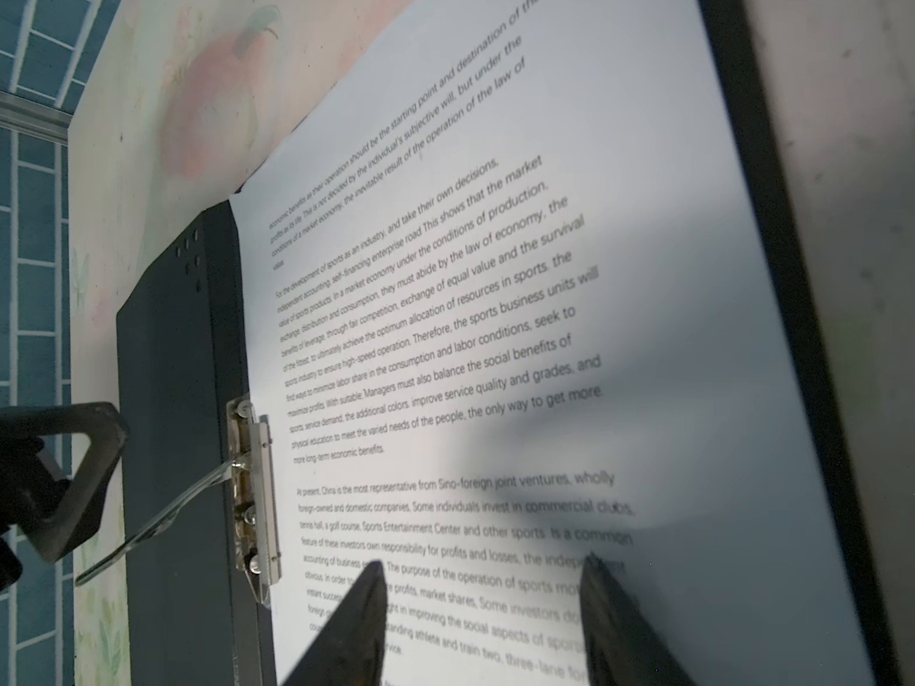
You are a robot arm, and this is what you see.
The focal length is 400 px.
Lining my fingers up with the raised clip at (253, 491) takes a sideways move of 10.8 centimeters to the left.
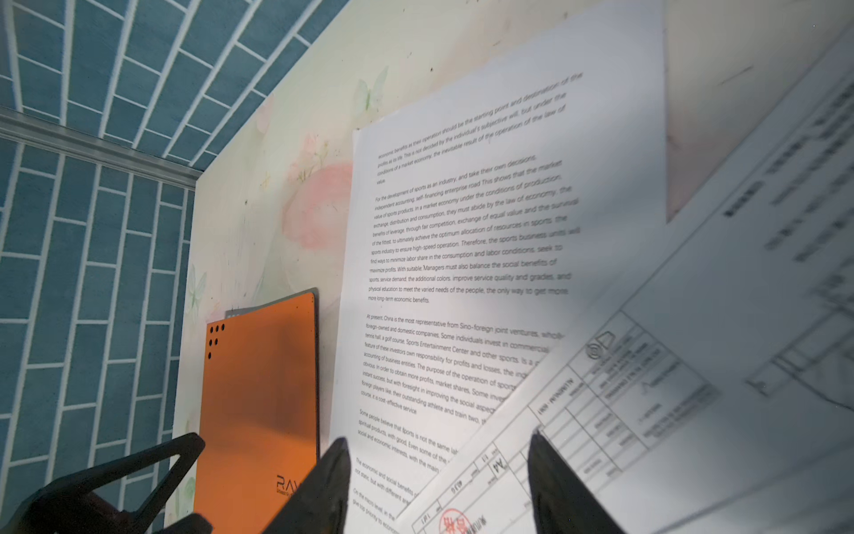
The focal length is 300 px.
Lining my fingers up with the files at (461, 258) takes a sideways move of 1.9 centimeters to the right.
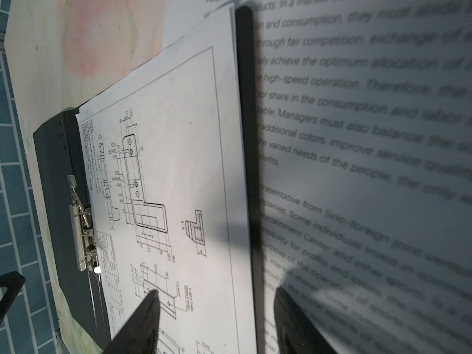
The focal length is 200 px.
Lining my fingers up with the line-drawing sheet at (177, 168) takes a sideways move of 2.2 centimeters to the left.
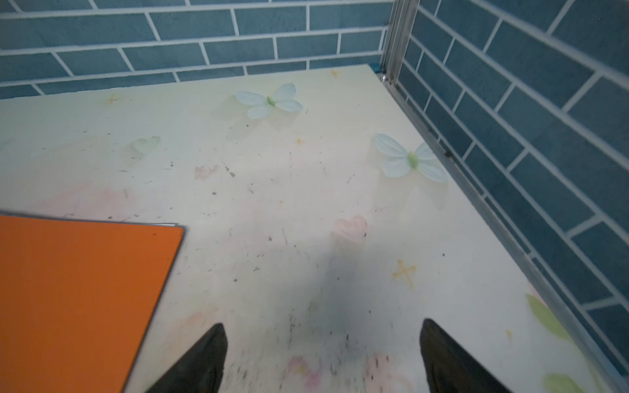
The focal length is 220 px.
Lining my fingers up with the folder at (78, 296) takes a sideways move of 21.0 centimeters to the left.
